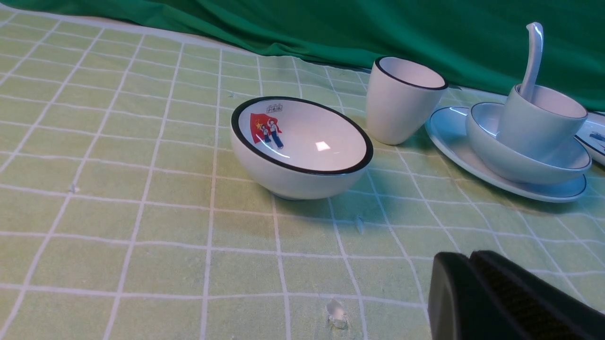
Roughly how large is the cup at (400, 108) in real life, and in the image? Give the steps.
Physical span ≈ 9.4 cm
Edges: (390, 144), (414, 62)
Span in the image = sqrt((414 - 390)^2 + (144 - 62)^2) = 85 px
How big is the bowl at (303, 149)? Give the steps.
Physical span ≈ 11.1 cm
Edges: (232, 148), (372, 148)
Span in the image = 372 - 232 = 140 px
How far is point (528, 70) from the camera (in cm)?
44.5
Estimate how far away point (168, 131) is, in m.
0.388
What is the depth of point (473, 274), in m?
0.102
